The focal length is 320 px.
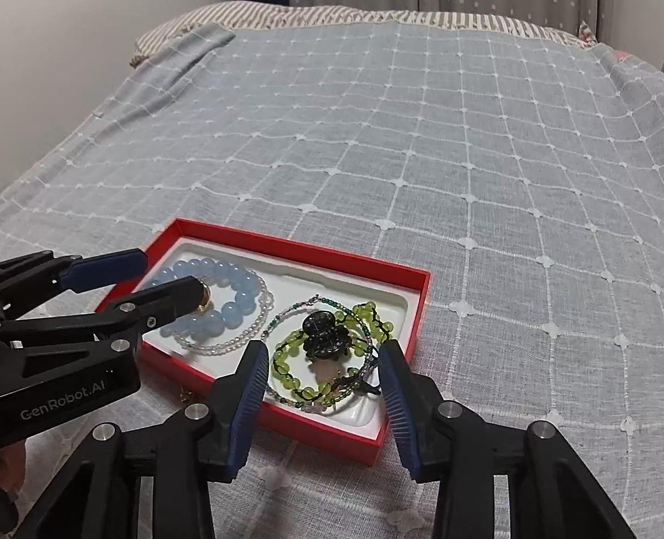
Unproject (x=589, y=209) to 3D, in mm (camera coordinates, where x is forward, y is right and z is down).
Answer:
(285, 301, -69)

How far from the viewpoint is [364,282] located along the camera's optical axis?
0.596 feet

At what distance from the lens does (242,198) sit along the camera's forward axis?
32.3 cm

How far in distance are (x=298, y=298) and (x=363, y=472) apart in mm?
105

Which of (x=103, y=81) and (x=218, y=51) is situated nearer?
(x=218, y=51)

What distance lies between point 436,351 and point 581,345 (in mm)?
118

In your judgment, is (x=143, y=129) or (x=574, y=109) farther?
(x=143, y=129)

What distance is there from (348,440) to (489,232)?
227 mm

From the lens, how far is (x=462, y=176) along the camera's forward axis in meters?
0.331

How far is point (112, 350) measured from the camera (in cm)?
8.9

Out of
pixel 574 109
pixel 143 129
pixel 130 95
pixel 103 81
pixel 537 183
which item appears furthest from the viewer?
pixel 103 81

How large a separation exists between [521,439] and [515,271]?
20.0cm

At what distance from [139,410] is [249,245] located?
13.6 cm

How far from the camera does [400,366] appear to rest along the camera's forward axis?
0.104 metres

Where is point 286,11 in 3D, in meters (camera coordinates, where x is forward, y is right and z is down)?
(0.740, -0.133, -0.779)

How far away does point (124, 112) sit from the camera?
23.59 inches

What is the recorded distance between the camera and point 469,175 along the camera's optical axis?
1.092ft

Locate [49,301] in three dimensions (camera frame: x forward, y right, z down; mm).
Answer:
(239, -292, 34)

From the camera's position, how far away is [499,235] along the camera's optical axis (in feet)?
0.866

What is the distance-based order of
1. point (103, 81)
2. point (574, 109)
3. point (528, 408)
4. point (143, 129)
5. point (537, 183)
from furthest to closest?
point (103, 81) → point (143, 129) → point (574, 109) → point (537, 183) → point (528, 408)

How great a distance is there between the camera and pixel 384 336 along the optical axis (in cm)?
16.0

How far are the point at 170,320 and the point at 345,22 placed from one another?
2.904ft

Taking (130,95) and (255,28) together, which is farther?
(255,28)
